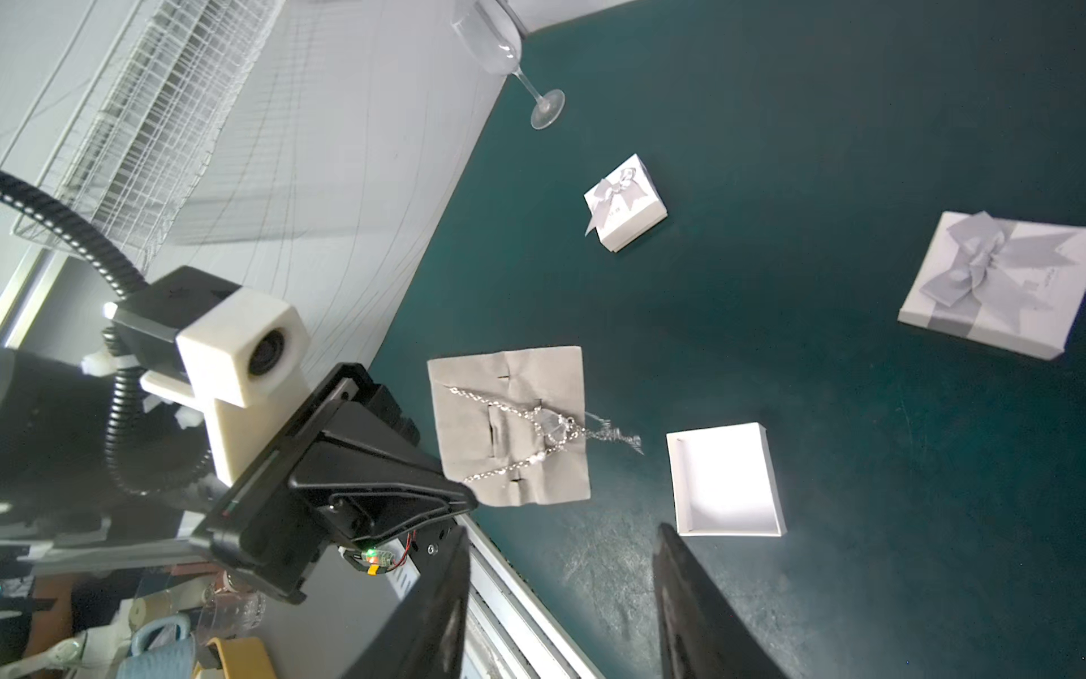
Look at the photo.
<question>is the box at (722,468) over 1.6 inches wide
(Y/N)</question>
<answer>Y</answer>
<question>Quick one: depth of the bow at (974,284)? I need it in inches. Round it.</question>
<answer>10 inches</answer>
